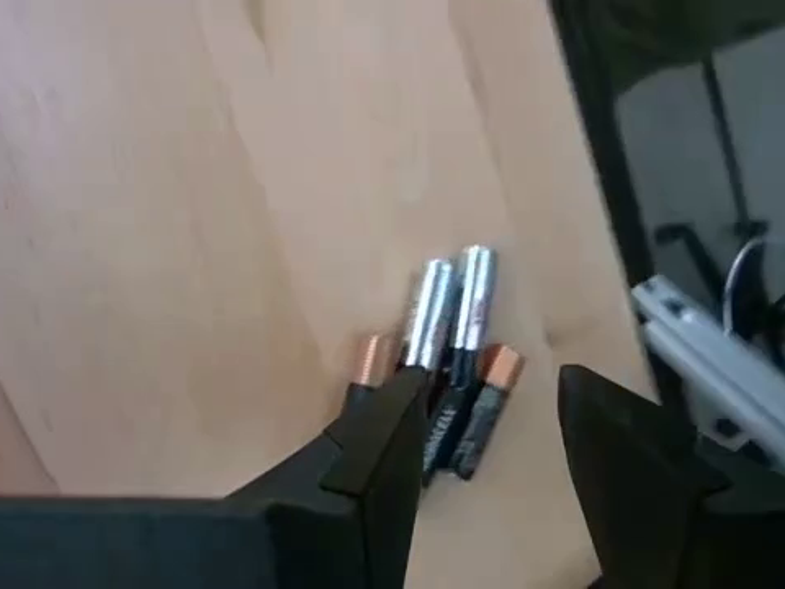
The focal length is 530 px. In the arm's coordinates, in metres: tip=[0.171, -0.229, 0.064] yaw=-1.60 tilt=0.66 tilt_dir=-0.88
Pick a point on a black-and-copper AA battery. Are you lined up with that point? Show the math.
Black-and-copper AA battery: pixel (504, 367)
Spot straight below the gripper: (372, 371)
Error right in the image ≈ 0.046 m
Error up in the image ≈ -0.001 m
Image right, in the arm's axes = (cos(yaw), sin(yaw)) = (cos(-1.60), sin(-1.60)) = (-0.029, -1.000)
Image up, in the arm's axes = (-sin(yaw), cos(yaw)) = (1.000, -0.029)
Move = error right × image right + error up × image up = 0.046 × (-0.029, -1.000) + (-0.001) × (1.000, -0.029) = (-0.002, -0.046) m
Goal = tip + move = (0.171, -0.229) + (-0.002, -0.046) = (0.169, -0.275) m
Distance to move = √((-0.002)² + (-0.046)²) = 0.046 m
Lined up (within 0.02 m)? 0.046 ≥ 0.02, so no
